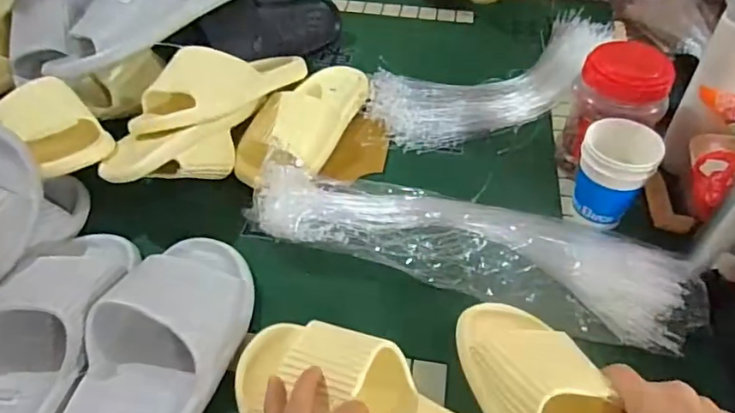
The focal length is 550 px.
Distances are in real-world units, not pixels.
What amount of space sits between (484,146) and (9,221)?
514 millimetres

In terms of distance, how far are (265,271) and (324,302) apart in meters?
0.067

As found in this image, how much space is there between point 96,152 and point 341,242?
278mm

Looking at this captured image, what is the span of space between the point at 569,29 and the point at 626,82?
0.356 m

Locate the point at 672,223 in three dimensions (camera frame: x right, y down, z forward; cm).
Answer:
(32.2, 1.8, 58.6)

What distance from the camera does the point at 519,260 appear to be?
1.728 ft

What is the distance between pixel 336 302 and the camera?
523 millimetres

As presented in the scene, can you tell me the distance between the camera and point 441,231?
0.554 meters

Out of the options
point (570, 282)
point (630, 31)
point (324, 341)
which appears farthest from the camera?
point (630, 31)

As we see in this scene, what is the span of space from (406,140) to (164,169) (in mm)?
293

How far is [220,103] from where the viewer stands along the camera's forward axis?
61.4 centimetres

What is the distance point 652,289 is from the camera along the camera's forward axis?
489 millimetres

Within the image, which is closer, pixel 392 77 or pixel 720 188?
pixel 720 188

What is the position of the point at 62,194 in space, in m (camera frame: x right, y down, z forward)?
(-0.322, -0.013, 0.585)

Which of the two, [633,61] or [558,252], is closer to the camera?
[558,252]

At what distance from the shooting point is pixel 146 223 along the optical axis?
59.7 cm

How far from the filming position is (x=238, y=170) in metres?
0.650

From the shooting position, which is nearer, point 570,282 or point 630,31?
point 570,282

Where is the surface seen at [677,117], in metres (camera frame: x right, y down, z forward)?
(0.361, -0.103, 0.646)

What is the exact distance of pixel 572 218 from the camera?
60.4 cm

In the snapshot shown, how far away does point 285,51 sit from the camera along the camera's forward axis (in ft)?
2.647

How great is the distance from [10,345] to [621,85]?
62.2 centimetres

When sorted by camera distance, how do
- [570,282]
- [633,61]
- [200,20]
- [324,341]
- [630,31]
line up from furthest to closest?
[630,31] > [200,20] > [633,61] > [570,282] > [324,341]
